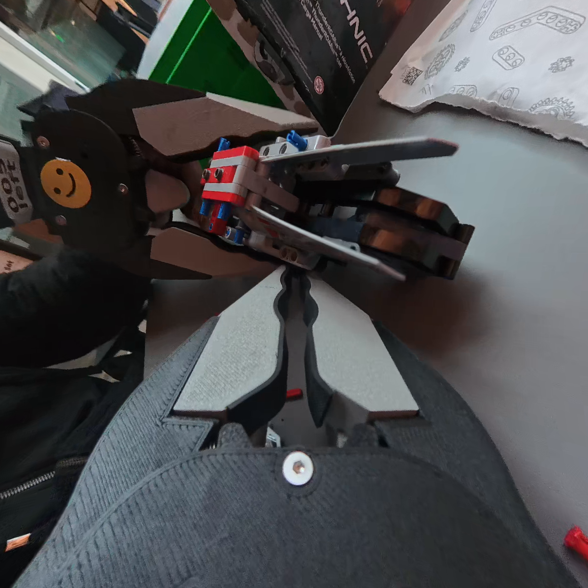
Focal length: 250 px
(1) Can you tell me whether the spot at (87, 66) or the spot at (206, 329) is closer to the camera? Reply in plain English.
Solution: The nearer one is the spot at (206, 329).
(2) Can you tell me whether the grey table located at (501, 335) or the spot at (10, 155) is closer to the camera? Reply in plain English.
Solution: The nearer one is the grey table located at (501, 335).
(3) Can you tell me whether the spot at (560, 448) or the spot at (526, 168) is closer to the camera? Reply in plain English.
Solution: The nearer one is the spot at (560, 448).
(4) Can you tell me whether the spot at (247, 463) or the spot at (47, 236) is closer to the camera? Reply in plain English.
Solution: The nearer one is the spot at (247, 463).
